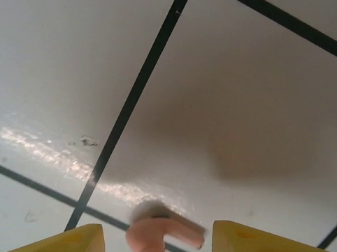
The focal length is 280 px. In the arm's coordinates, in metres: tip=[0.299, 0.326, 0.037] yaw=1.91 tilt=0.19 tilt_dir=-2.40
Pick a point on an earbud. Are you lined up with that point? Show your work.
Earbud: pixel (150, 242)
Spot straight below the gripper: (160, 201)
Gap right in the image ~ -0.003 m
Gap up in the image ~ -0.012 m
Image right, in the arm's axes = (cos(yaw), sin(yaw)) = (cos(1.91), sin(1.91)) = (-0.333, 0.943)
Image up, in the arm's axes = (-sin(yaw), cos(yaw)) = (-0.943, -0.333)
Move = gap right * image right + gap up * image up = -0.003 * (-0.333, 0.943) + (-0.012) * (-0.943, -0.333) = (0.012, 0.001) m
New position = tip + move = (0.299, 0.326) + (0.012, 0.001) = (0.311, 0.327) m
Length of the move = sqrt(0.012**2 + 0.001**2) = 0.012 m
Lined up (within 0.02 m)? 0.012 < 0.02, so yes
